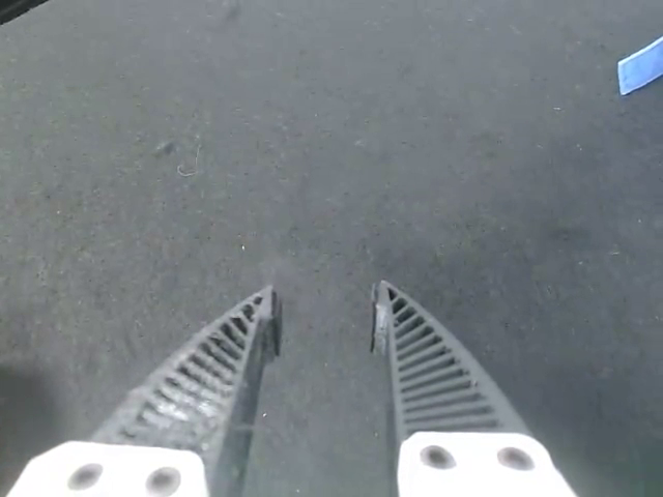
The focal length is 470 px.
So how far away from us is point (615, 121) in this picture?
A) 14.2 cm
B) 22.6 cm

B)

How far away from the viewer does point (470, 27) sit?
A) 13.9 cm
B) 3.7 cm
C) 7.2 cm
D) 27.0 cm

D)

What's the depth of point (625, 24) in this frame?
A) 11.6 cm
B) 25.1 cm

B)

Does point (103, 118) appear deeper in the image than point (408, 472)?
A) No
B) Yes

B)

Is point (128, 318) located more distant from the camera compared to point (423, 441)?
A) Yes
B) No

A)

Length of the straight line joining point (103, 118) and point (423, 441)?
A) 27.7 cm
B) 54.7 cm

A)

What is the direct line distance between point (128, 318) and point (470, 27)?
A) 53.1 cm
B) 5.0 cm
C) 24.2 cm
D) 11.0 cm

C)

